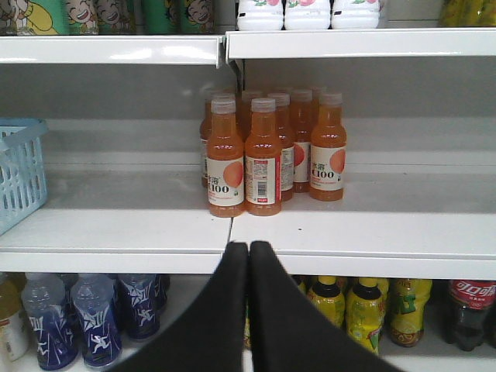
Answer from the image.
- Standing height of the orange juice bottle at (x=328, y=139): 185 mm
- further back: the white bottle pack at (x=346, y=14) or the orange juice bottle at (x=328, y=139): the orange juice bottle
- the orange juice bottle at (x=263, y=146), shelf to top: 188 mm
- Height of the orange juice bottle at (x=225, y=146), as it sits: 189 mm
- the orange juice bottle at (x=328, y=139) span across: 58 mm
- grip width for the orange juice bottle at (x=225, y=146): 57 mm
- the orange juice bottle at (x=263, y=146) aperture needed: 57 mm
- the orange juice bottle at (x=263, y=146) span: 197 mm
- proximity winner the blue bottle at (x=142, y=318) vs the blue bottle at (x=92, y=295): the blue bottle at (x=92, y=295)
